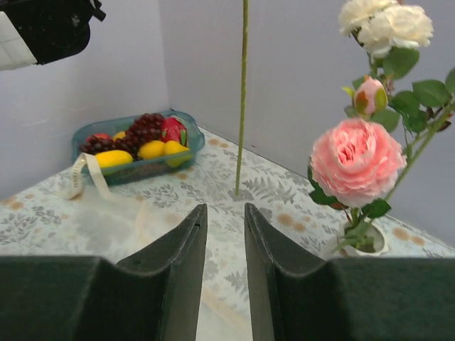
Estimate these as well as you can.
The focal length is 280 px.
Scanning the photo from top to bottom, do you reach the pink rose at [357, 159] before the vase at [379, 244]? yes
Does a band rising from the image's bottom edge touch the pink rose at [357, 159] before it touches the vase? no
Of the pink rose at [357, 159] and the vase, is the pink rose at [357, 159] the one that isn't nearer the camera? no
